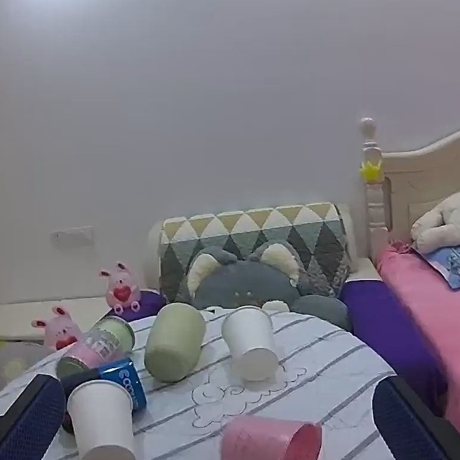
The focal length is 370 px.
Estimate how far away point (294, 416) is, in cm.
36.5
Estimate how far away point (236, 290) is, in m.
1.107
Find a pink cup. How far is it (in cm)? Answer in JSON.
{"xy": [275, 453], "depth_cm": 25.4}
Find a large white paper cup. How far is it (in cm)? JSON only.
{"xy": [248, 329], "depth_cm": 46.5}
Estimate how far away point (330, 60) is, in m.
1.147
